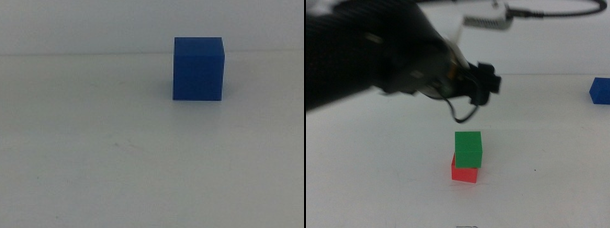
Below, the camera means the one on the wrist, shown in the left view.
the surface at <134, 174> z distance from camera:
15.9 inches
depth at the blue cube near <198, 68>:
19.8 inches
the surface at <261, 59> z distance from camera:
24.7 inches
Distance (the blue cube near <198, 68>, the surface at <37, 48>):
9.6 inches
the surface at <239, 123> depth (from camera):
18.9 inches
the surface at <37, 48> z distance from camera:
25.3 inches
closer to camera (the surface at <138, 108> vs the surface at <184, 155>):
The surface at <184, 155>
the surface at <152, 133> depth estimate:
18.3 inches
